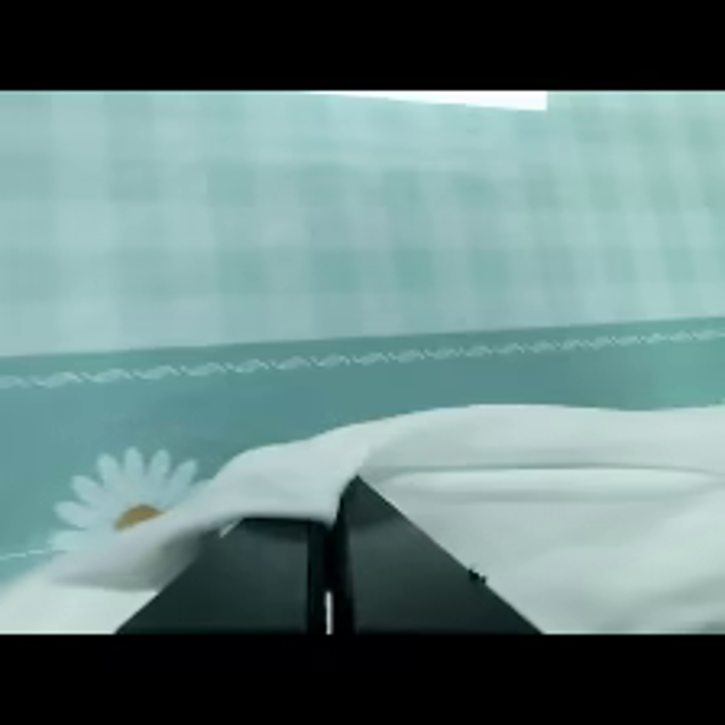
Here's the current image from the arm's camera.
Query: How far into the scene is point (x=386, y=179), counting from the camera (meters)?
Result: 0.684
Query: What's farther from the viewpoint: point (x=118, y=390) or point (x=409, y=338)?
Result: point (x=409, y=338)
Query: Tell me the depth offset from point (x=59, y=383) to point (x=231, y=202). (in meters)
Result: 0.089
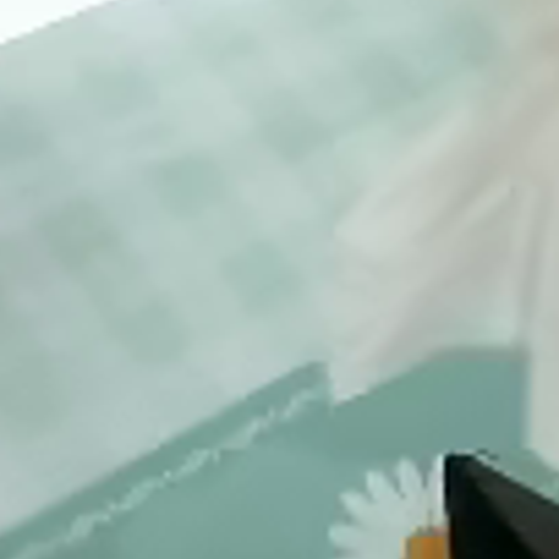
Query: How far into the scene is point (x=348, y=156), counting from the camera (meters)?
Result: 0.823
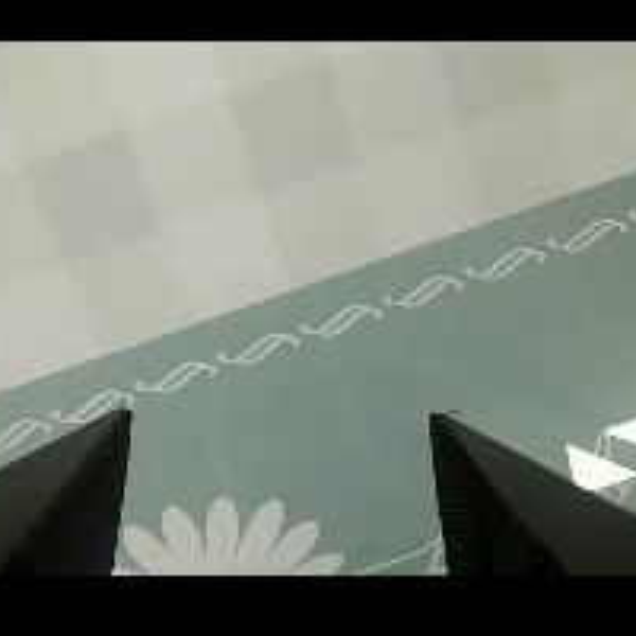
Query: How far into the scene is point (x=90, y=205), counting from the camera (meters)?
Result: 0.285
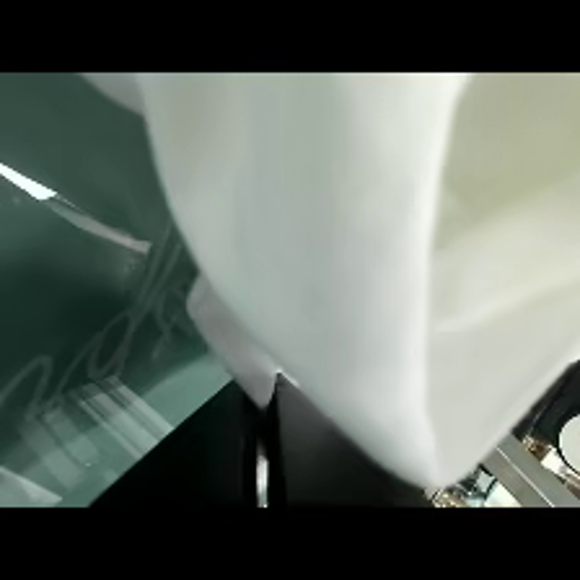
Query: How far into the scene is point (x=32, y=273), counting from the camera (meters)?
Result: 0.104
